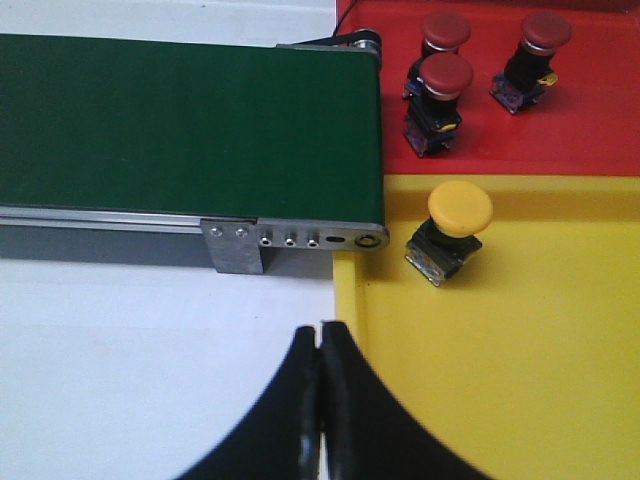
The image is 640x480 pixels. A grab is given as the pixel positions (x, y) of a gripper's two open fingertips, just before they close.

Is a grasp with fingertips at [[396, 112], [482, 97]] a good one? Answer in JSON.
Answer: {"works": true}

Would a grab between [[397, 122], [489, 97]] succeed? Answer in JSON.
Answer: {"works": true}

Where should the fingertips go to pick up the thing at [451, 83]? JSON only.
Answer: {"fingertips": [[399, 92], [477, 111]]}

